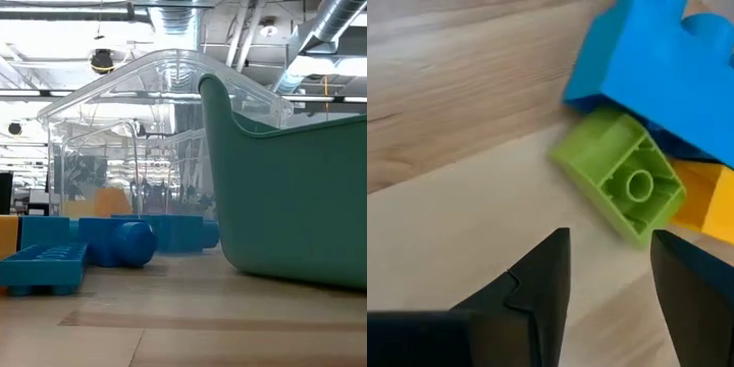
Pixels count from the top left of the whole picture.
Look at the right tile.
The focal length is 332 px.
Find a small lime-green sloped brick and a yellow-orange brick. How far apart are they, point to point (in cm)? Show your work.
Small lime-green sloped brick: at (624, 185), depth ≈ 13.1 cm
Yellow-orange brick: at (726, 209), depth ≈ 14.9 cm
Offset in the image plane ≈ 5.0 cm
Depth offset = 14.9 - 13.1 = 1.8 cm
Straight-line distance = √(offset in the image plane² + depth offset²) = √(5.0² + 1.8²) = 5.3 cm
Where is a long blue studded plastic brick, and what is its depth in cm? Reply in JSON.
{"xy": [695, 91], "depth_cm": 13.2}
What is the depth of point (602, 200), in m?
0.132
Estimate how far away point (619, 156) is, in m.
0.126
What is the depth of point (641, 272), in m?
0.173
